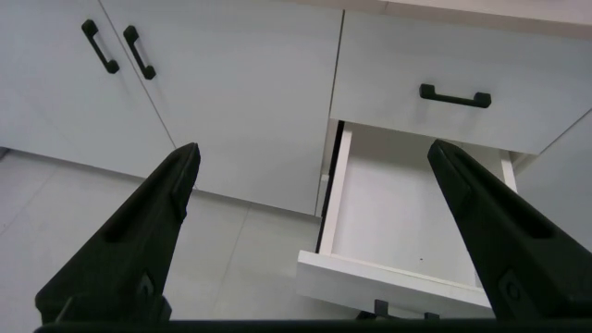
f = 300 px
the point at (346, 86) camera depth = 0.515 m.
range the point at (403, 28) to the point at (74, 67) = 0.654 m.
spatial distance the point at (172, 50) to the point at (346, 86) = 0.313 m.
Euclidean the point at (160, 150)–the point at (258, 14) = 0.518 m.
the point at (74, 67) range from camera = 0.640 m.
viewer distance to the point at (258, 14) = 0.447 m.
